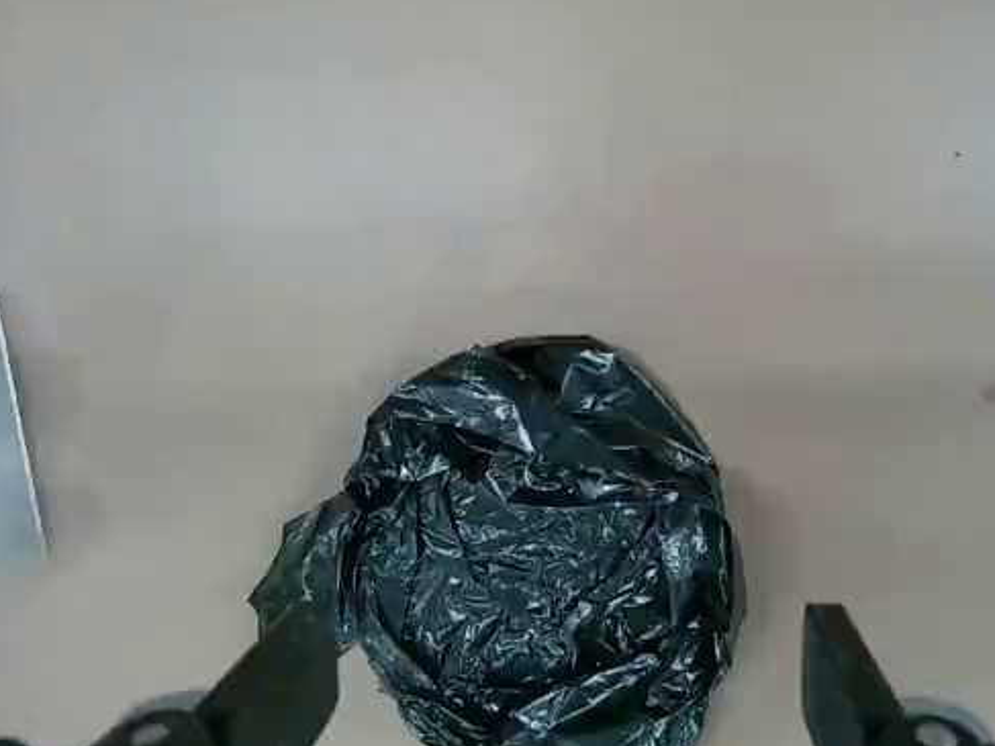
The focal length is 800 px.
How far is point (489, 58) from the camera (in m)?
0.581
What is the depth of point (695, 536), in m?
0.602
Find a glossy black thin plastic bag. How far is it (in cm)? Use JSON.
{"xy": [524, 552], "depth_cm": 63.6}
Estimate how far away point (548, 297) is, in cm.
61.2
